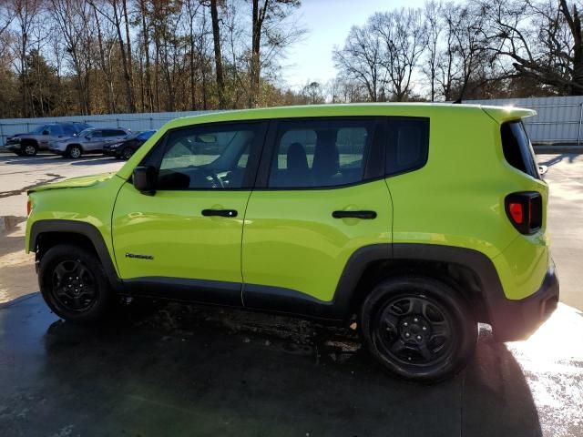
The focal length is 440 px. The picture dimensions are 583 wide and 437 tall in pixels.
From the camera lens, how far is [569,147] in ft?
65.6

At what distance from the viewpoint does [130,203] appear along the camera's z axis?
339cm

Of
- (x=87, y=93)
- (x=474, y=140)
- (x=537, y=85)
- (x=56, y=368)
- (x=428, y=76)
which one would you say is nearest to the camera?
(x=474, y=140)

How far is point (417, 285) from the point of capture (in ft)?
9.15

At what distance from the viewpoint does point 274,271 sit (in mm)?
3043

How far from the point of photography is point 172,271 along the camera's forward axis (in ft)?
11.0

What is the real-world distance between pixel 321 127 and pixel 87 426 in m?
2.32

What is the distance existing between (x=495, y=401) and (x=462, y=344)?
38 centimetres

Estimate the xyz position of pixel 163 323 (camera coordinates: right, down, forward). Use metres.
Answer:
(-1.13, 0.93, 3.93)

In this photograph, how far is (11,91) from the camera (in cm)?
4247

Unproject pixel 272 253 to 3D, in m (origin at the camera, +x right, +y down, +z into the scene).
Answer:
(-0.13, 0.24, 3.00)

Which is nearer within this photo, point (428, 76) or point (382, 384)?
point (382, 384)

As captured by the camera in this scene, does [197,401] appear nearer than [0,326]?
Yes

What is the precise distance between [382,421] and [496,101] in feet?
77.0

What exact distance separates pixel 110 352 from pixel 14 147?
25.1m

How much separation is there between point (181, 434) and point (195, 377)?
0.59m

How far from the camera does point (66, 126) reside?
2381 centimetres

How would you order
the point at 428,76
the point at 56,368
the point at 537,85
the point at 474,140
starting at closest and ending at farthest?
the point at 474,140 < the point at 56,368 < the point at 537,85 < the point at 428,76

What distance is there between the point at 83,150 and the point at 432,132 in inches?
909

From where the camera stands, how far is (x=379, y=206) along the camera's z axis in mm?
2721

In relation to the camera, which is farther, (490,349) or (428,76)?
(428,76)

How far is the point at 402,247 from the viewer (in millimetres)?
2689

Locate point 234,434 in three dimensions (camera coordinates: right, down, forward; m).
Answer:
(-0.32, 1.21, 2.48)
